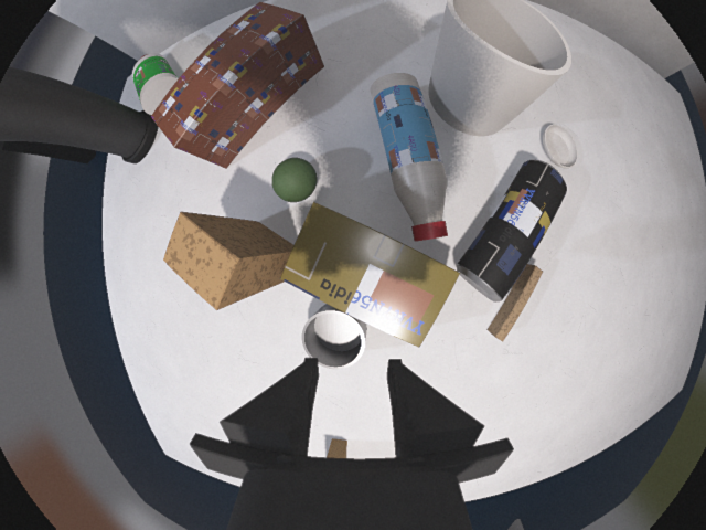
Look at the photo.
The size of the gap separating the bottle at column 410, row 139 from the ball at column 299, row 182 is 0.07 metres.
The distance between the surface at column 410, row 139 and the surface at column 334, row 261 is 0.11 metres.
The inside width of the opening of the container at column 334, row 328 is 0.05 metres.
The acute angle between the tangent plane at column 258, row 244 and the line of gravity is 0 deg.
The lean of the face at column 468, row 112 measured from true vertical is 2 deg.
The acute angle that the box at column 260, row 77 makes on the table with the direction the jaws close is 47 deg.
